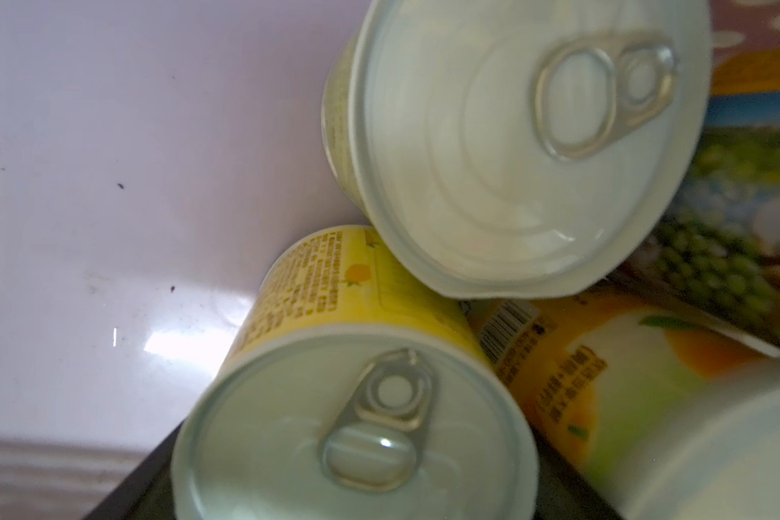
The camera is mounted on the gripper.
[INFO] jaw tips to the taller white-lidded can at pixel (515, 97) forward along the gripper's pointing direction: 0.2 in
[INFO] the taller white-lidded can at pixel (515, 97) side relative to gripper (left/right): Right
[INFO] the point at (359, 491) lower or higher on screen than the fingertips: Lower
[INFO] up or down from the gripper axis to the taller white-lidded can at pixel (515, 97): Up
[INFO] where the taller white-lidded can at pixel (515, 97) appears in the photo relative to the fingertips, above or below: Above
